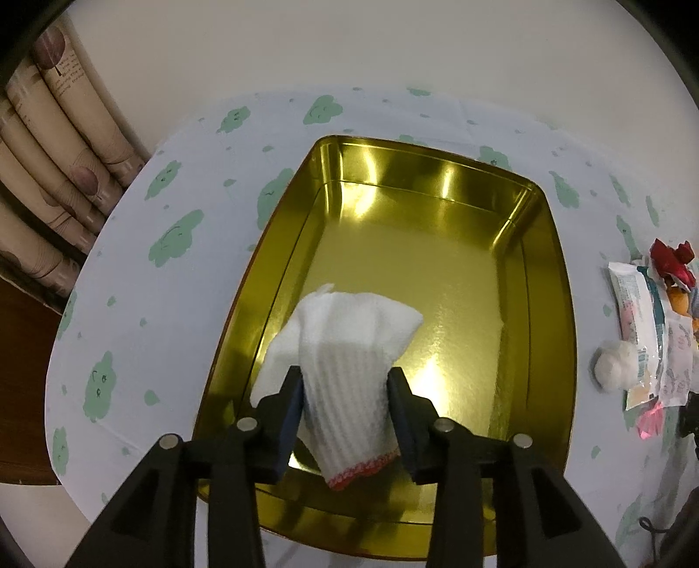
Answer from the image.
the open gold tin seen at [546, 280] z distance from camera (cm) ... 14
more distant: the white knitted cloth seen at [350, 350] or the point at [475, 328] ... point at [475, 328]
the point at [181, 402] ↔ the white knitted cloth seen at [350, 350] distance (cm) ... 12
